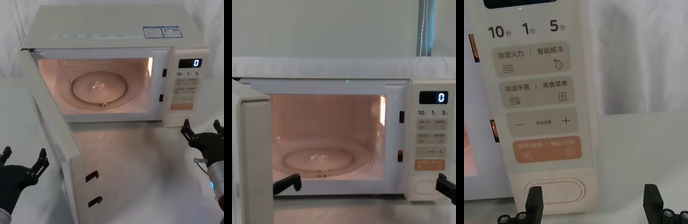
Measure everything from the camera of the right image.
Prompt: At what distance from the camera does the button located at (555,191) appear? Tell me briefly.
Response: 0.241 m or so.

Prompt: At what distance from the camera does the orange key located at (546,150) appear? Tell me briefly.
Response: 0.223 m or so.

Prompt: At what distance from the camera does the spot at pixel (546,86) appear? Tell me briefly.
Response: 0.200 m or so.

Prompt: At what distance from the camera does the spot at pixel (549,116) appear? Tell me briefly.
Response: 0.210 m or so.

